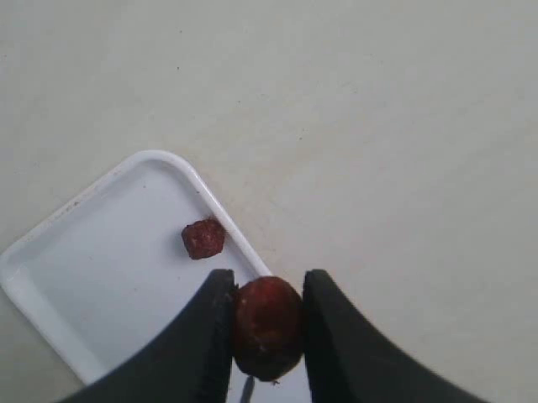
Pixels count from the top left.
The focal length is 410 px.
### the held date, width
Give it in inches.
0.7

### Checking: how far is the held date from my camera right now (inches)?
4.1

